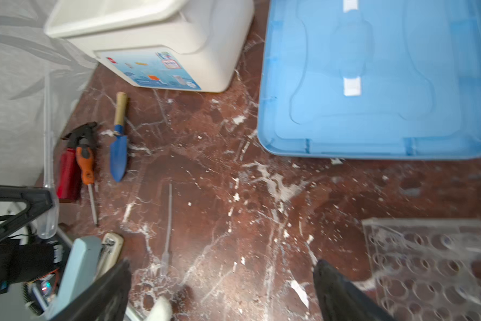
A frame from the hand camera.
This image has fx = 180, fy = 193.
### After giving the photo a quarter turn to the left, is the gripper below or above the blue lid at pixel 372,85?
below

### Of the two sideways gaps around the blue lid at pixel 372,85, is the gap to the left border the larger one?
yes

